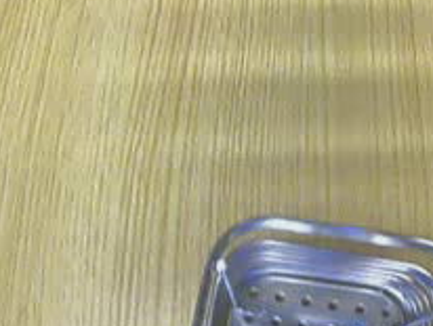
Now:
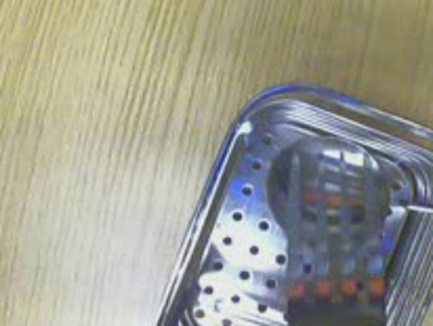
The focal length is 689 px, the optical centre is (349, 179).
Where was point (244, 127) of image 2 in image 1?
[223, 272]
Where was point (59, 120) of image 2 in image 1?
[58, 301]
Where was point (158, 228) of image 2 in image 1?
out of view
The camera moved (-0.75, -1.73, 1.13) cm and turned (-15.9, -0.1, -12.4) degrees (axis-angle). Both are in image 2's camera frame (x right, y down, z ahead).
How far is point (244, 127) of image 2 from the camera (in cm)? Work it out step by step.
In image 1: (223, 272)
Lens distortion: too large to triangulate
Depth by eye ≈ 27.0 cm
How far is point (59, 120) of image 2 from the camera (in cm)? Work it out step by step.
In image 1: (58, 301)
Lens distortion: too large to triangulate
Depth by eye ≈ 26.9 cm
